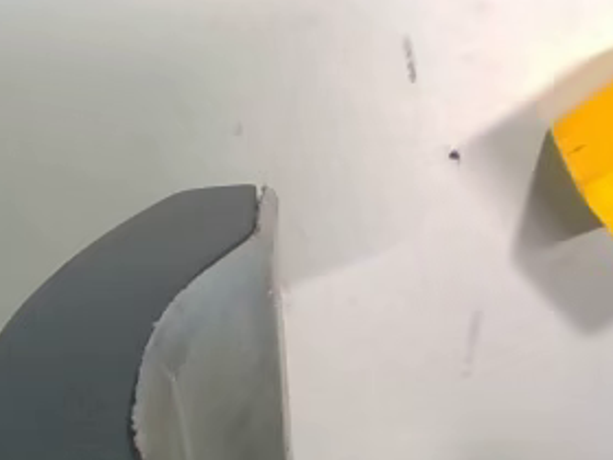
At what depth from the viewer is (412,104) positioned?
244 millimetres

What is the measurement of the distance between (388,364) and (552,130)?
0.10 metres

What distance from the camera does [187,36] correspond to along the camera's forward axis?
0.24m

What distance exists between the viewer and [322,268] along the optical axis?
0.897ft

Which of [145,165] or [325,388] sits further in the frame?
[325,388]

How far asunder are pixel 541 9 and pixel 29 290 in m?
0.18

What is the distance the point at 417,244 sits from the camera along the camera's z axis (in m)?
0.27

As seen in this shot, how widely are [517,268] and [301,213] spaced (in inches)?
2.74

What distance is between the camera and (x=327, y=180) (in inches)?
10.14

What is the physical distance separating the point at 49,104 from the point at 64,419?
0.615 feet

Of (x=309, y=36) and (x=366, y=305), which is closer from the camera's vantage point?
(x=309, y=36)

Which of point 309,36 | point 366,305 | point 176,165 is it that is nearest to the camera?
point 309,36

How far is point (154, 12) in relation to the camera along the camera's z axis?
9.24 inches

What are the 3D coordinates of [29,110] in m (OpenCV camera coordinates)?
(-0.082, -0.035, 0.252)

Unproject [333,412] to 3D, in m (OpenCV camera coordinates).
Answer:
(0.010, 0.065, 0.303)

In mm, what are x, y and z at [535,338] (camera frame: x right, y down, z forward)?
(74, 36, 281)

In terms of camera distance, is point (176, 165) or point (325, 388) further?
point (325, 388)

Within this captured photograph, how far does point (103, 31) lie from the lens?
0.24m

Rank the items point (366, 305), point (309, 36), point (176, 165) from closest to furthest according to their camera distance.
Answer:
point (309, 36)
point (176, 165)
point (366, 305)

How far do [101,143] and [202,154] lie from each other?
0.100 ft

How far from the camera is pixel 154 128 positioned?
25.2 centimetres

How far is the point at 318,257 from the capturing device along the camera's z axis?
0.891 feet
